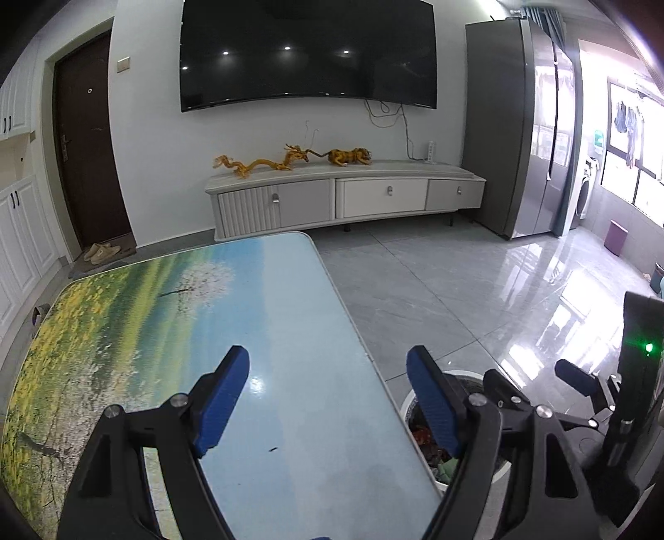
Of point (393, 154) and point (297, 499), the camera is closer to point (297, 499).
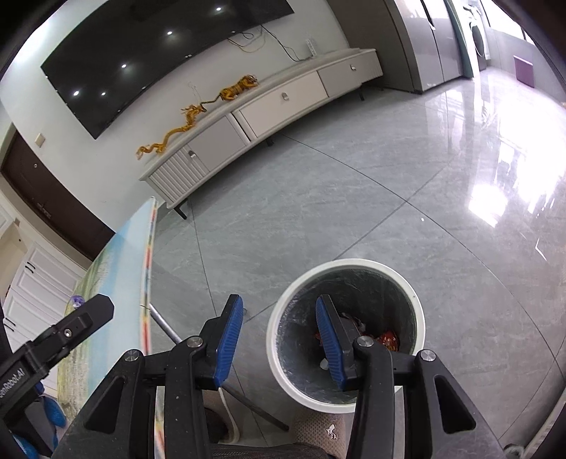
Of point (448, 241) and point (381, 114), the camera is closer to point (448, 241).
